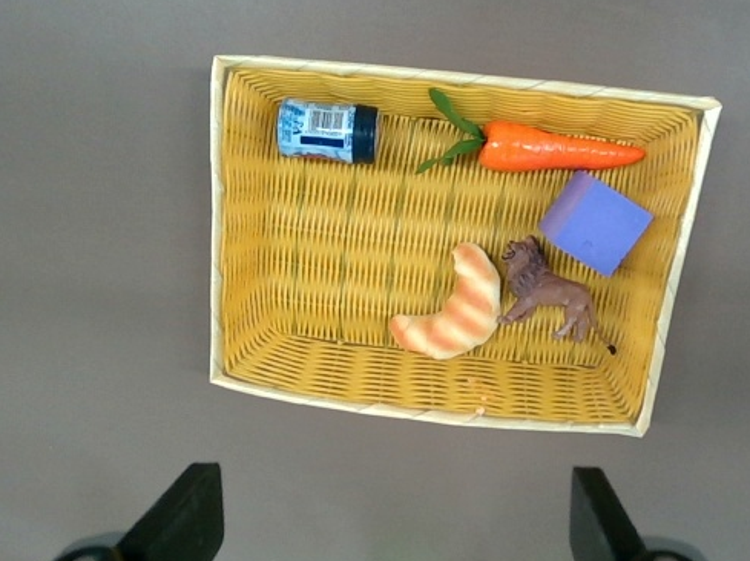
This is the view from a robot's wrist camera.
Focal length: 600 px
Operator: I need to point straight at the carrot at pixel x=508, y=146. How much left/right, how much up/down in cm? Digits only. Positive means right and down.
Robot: [6.7, -11.8]
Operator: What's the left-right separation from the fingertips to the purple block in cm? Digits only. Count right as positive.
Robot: 13.4
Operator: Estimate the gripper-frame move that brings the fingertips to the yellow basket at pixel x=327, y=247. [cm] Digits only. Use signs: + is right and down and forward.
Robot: [-9.1, -3.1, 38.7]
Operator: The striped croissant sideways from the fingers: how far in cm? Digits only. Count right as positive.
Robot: 1.5
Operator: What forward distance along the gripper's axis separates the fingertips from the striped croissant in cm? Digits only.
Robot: 35.9
